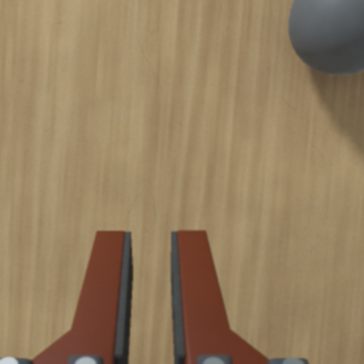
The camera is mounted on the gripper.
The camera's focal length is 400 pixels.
[INFO] front-most of the spot at pixel (x=250, y=150), the ball at pixel (x=347, y=32): ball at pixel (x=347, y=32)
[INFO] depth of the spot at pixel (x=328, y=195) (mm): 164
[INFO] the spot at pixel (x=23, y=193) z-depth (mm): 157
[INFO] distance from camera to the spot at pixel (x=293, y=156) (mm): 163
[INFO] the spot at pixel (x=90, y=43) distance from viewpoint (mm): 156
